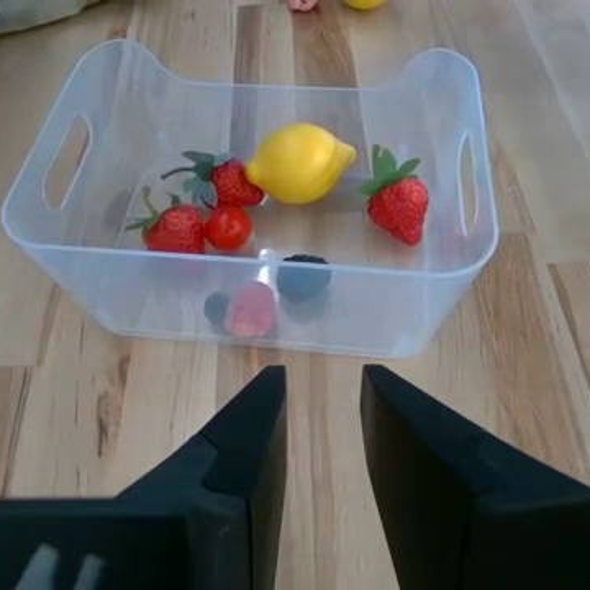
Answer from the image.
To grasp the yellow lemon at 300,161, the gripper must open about 44 millimeters.
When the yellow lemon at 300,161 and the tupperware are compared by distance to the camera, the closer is the yellow lemon.
